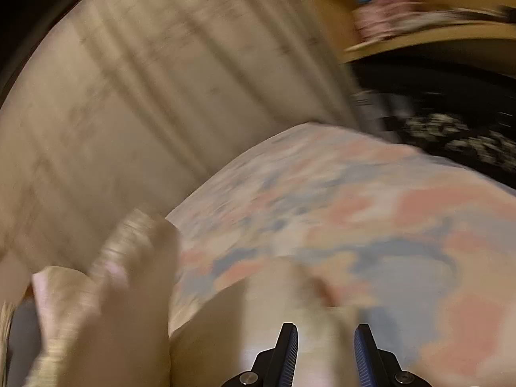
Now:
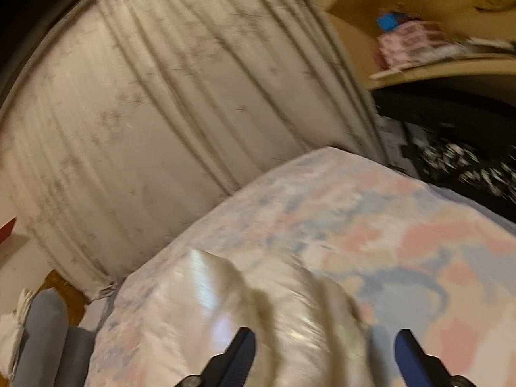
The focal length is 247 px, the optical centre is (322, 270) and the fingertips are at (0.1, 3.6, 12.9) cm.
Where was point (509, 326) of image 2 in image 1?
out of view
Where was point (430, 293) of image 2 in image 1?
[436, 265]
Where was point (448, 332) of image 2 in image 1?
[461, 307]
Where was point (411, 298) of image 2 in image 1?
[414, 271]
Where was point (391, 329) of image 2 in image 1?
[392, 310]
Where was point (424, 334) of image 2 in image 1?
[435, 313]
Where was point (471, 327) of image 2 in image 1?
[489, 300]
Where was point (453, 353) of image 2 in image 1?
[472, 333]
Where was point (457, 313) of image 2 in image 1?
[470, 285]
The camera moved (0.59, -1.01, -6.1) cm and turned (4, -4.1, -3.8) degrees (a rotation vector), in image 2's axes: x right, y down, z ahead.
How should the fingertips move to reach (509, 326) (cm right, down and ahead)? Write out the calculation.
In image 1: out of view, so can't triangulate
Depth ≈ 23.6 cm
Right of the camera ≈ 23.3 cm
Down from the camera ≈ 7.0 cm
From the fingertips = (right, down, depth) - fingertips = (23.3, 7.0, 23.6) - (0.1, 3.6, 12.9) = (23.2, 3.4, 10.7) cm
Is that point where the fingertips would close? no
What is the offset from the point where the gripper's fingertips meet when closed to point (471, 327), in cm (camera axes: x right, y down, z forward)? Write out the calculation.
In image 1: (489, 300)
Lens distortion: too large to triangulate
Depth ≈ 26.7 cm
Right of the camera ≈ 19.1 cm
Down from the camera ≈ 7.3 cm
From the fingertips = (right, down, depth) - fingertips = (19.1, 7.3, 26.7) - (0.1, 3.6, 12.9) = (19.0, 3.7, 13.8) cm
Is that point where the fingertips would close? no
